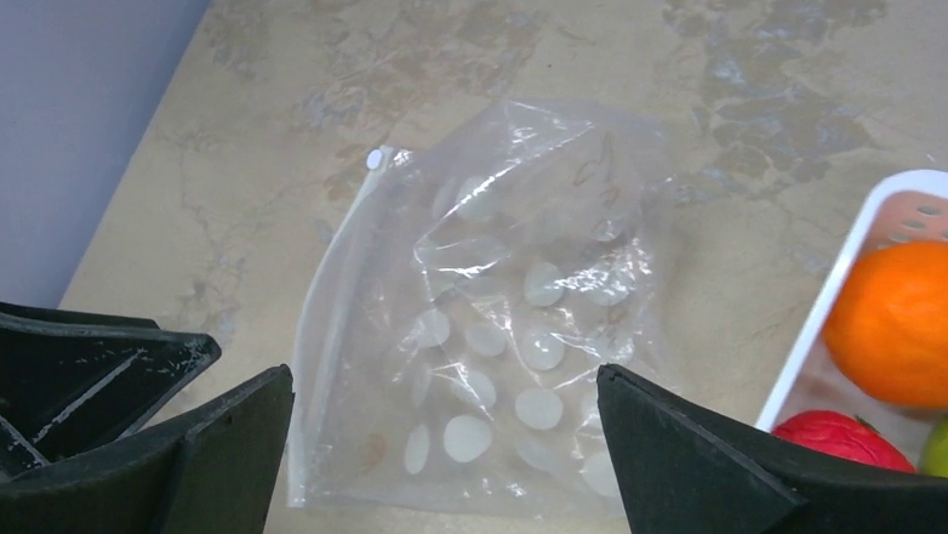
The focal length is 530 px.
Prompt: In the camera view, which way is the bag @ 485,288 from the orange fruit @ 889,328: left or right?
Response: left

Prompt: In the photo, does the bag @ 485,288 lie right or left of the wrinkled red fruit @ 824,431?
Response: left

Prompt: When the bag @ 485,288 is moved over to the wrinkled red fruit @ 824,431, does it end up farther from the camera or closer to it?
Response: closer

